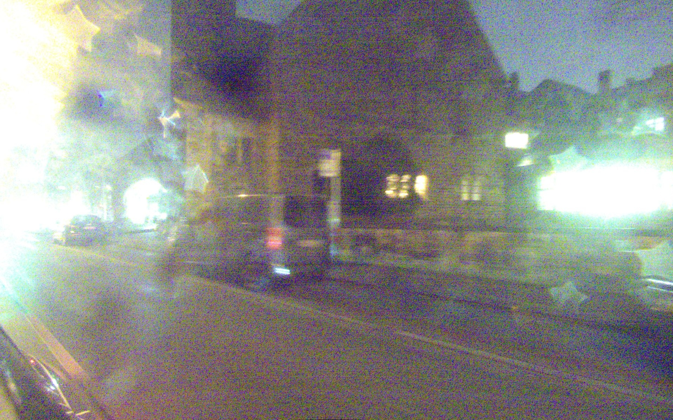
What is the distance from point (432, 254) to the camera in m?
8.33

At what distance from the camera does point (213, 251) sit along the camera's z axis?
7504mm

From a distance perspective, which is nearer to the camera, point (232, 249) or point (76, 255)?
point (232, 249)

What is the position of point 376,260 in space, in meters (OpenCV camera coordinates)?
(1.21, 1.34, 9.26)

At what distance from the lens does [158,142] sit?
135 feet

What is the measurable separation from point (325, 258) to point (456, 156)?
60.1 feet

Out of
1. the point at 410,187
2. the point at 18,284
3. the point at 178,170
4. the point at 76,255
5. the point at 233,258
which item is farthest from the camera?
the point at 178,170

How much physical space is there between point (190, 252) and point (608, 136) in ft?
91.8

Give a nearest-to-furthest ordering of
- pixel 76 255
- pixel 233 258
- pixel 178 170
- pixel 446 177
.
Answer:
pixel 233 258
pixel 76 255
pixel 446 177
pixel 178 170

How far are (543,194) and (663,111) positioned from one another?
119 ft

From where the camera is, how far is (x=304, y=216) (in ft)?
22.0

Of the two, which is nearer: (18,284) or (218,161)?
(18,284)

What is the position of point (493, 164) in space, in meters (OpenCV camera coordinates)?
(11.18, -2.97, 24.07)

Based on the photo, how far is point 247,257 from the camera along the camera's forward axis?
6774mm

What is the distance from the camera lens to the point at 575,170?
22848 millimetres

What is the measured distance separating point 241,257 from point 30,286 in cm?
472

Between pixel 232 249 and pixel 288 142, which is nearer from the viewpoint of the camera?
pixel 232 249

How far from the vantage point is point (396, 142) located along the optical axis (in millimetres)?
18604

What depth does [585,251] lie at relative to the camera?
250 inches

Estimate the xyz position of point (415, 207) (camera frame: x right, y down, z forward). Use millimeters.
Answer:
(4423, -73, 18273)

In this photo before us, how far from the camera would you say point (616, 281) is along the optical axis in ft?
19.6

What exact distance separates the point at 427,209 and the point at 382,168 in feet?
19.8

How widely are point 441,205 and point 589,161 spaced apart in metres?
9.80
